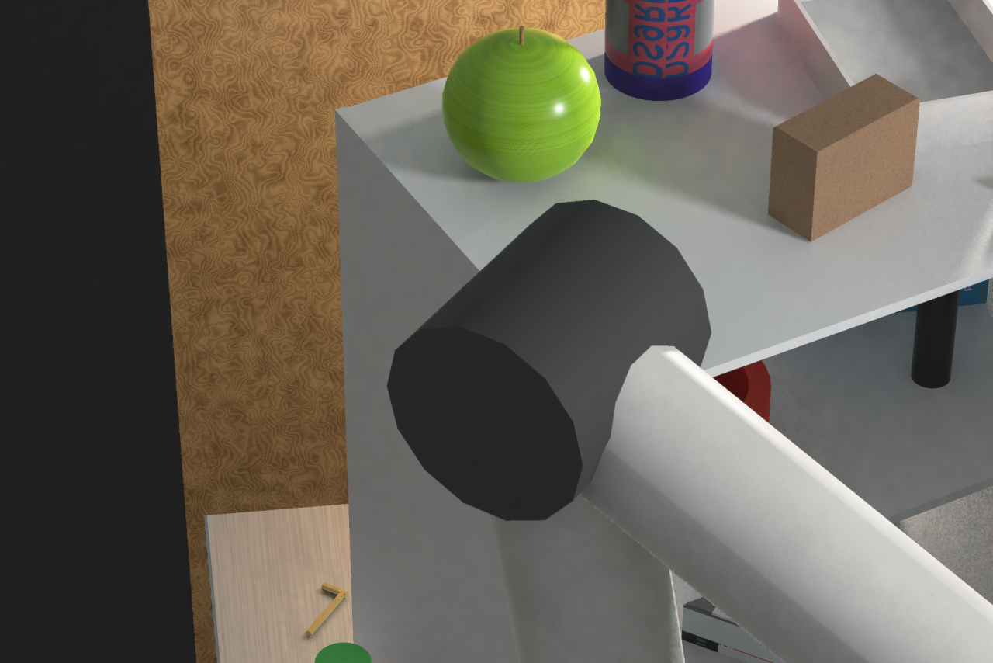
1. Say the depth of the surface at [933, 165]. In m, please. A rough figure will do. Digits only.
1.8
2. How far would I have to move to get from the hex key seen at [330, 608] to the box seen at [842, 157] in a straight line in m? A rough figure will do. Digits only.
0.6
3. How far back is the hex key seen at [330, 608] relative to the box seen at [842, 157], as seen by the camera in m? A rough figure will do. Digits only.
0.4
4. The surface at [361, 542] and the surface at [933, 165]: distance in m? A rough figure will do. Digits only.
0.4
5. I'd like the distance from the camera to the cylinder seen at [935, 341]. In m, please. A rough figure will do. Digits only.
1.9
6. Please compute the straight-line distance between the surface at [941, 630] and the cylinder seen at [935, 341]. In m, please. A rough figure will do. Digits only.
0.4
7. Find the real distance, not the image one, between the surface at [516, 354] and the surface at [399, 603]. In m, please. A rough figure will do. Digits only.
0.5
